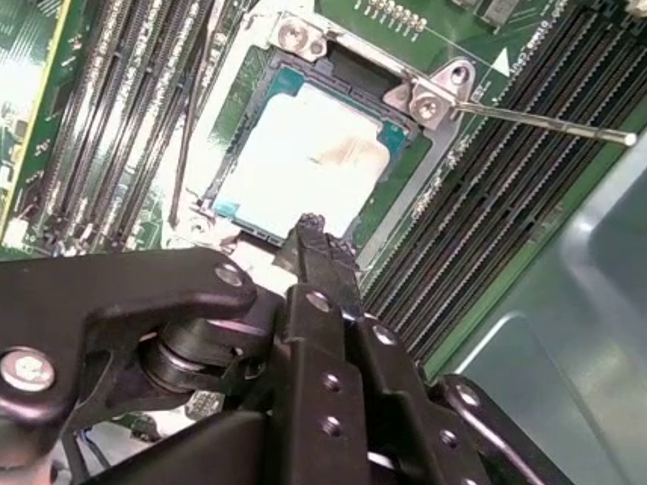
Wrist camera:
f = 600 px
**would the cpu located at [306, 165] be more than 2 cm across
True or false?**
true

**From the camera, how far is the case located at [631, 293]?**
About 17.3 cm.

**Tell me the distance between the camera and the cpu located at [306, 165].**
I'd estimate 19.1 cm.

